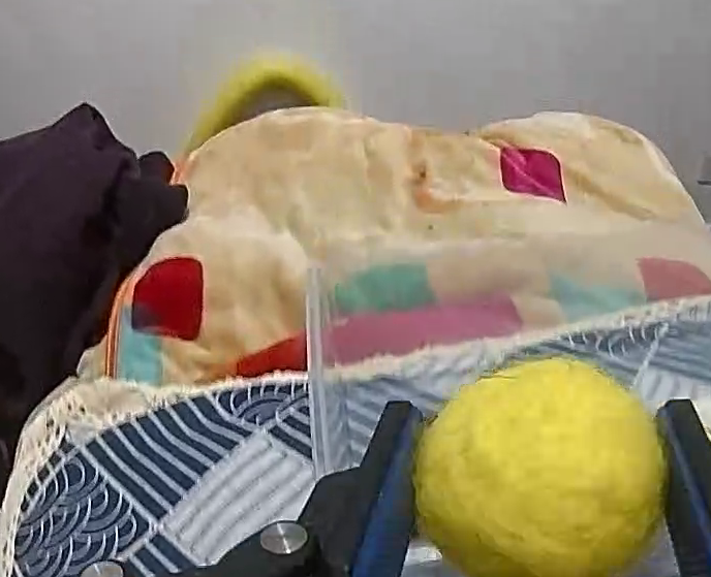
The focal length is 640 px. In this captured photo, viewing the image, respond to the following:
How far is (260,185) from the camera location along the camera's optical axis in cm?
75.2

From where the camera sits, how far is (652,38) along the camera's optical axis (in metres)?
1.490

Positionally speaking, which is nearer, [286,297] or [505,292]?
[505,292]

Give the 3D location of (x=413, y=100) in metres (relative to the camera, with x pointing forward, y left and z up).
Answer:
(1.547, -0.134, 0.470)

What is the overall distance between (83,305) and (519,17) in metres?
1.271

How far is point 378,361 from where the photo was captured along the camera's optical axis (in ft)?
1.098

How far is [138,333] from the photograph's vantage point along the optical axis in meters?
0.602

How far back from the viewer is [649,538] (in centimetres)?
9.4

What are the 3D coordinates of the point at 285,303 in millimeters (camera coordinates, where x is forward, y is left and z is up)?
(630, 70, -15)

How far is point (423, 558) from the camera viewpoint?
0.174 meters

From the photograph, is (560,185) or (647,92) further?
(647,92)

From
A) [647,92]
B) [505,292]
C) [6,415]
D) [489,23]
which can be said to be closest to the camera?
[505,292]

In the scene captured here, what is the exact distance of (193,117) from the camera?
4.969 feet

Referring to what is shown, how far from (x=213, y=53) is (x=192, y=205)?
85.9cm

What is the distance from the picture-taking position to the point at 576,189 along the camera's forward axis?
0.761m

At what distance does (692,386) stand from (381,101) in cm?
135.3

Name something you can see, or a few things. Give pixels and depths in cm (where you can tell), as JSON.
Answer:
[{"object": "peach blanket", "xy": [437, 180], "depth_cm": 74.7}, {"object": "clear plastic box", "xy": [542, 294]}, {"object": "blue patterned cover", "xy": [211, 520], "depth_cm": 27.3}, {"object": "fuzzy yellow ball", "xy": [542, 476], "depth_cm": 9.4}]

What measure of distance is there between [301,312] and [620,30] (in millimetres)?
1327
